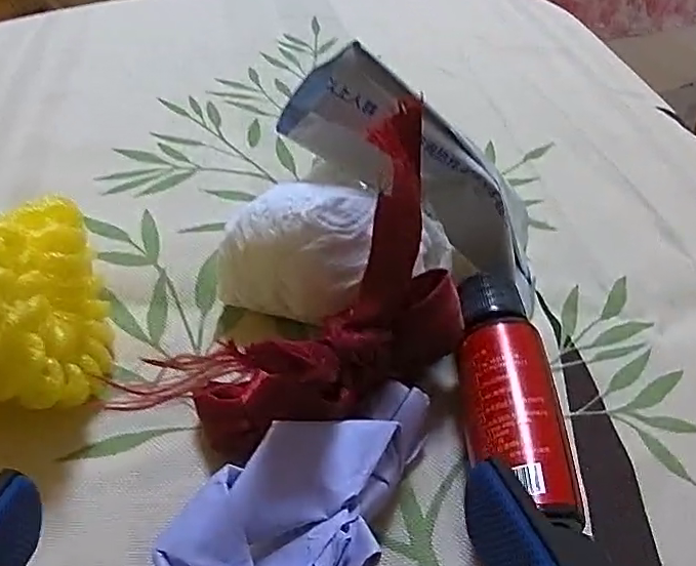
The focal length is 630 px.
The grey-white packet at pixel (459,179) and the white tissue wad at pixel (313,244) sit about 4.5 centimeters from each other.
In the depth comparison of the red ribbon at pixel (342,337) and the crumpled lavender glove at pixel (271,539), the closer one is the crumpled lavender glove.
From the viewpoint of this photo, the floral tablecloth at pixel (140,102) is 25.2 centimeters away.
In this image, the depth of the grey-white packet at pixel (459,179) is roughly 16.2 centimeters.
